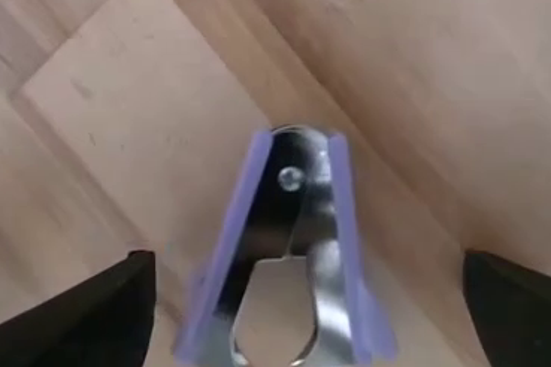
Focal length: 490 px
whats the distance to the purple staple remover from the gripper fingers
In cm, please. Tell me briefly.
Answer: The distance separating the purple staple remover from the fingertips is 2 cm.
